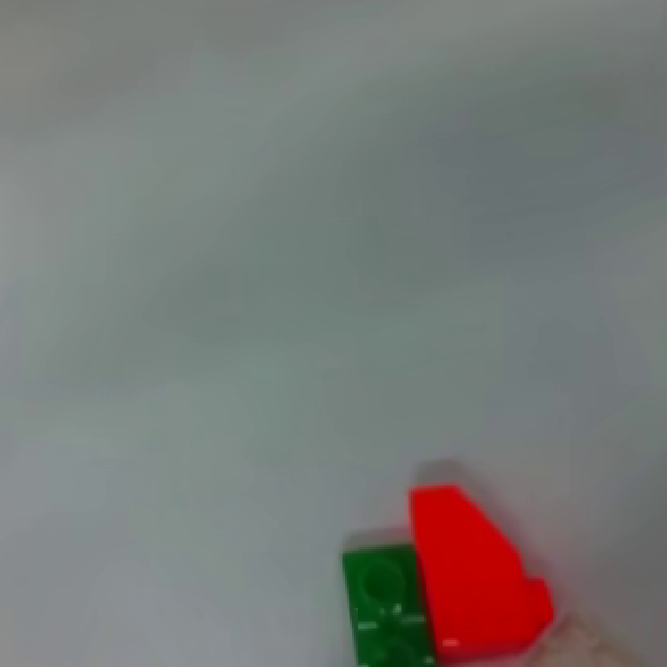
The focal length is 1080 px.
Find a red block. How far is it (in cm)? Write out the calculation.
Pixel: (487, 610)
Endpoints: (469, 500), (499, 655)
Size in pixels = sqrt((499 - 469)^2 + (655 - 500)^2) = 158 px
Physical size ≈ 3.0 cm
Depth = focal length * physical size / size in pixels = 1080 * 3.0 / 158 = 20.5 cm
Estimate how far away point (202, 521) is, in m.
0.24
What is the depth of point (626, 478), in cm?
22.7
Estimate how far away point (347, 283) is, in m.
0.26
